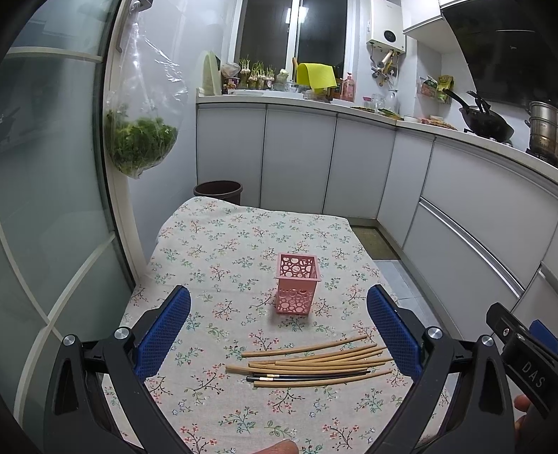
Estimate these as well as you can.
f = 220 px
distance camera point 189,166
1.091 m
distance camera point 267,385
0.270 m
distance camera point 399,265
1.092 m
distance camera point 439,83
1.047 m
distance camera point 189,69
0.807 m
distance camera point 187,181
1.093 m
